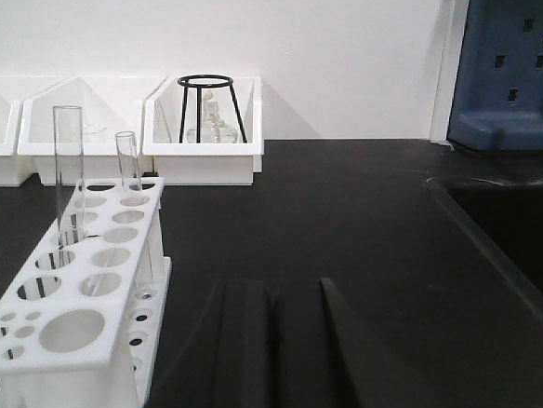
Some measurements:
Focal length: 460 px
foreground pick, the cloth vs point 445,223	Cloth not found.
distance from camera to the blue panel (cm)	76.9
